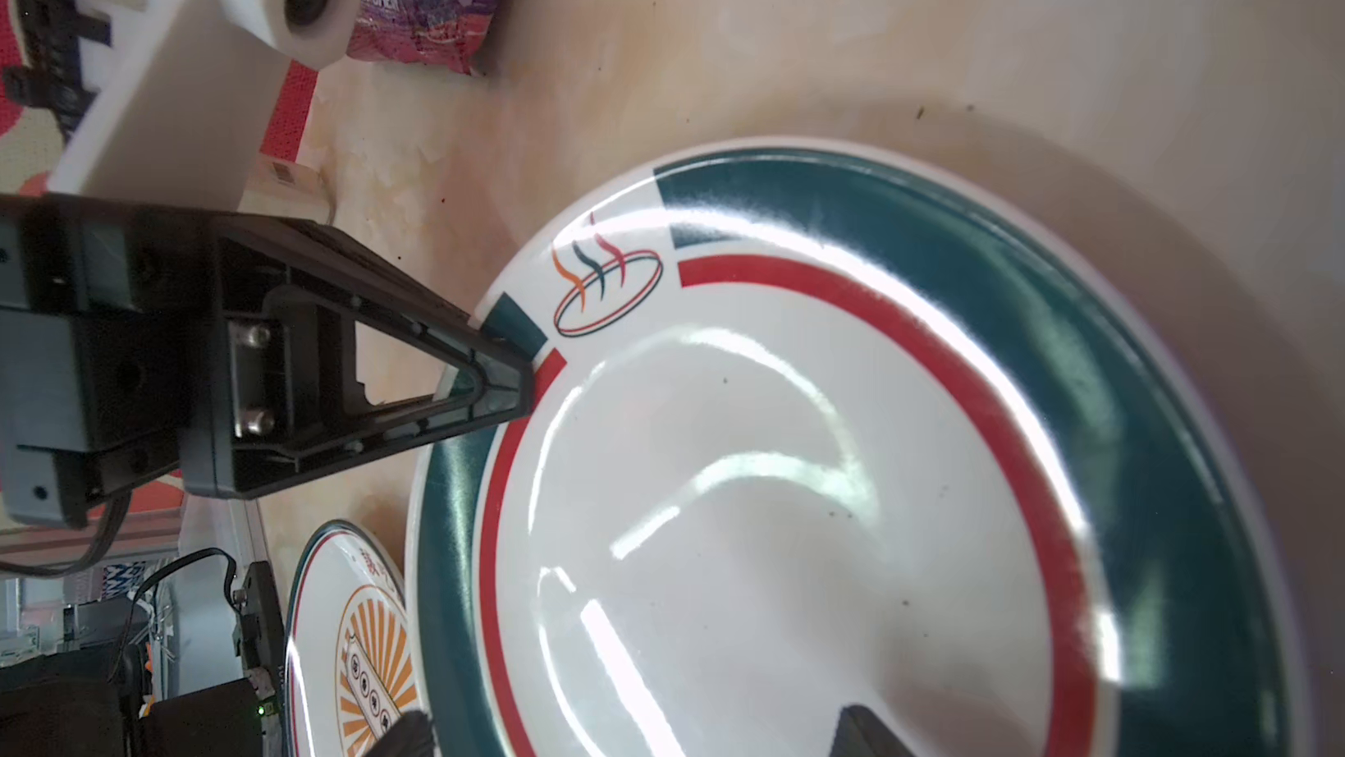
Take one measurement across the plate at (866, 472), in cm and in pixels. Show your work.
True size ~ 18.9 cm
Opposite edges: (410, 540), (1268, 538)
Apparent size = sqrt((1268 - 410)**2 + (540 - 538)**2) = 858 px
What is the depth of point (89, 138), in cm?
12.0
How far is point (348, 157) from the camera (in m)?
0.295
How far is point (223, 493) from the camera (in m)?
0.138
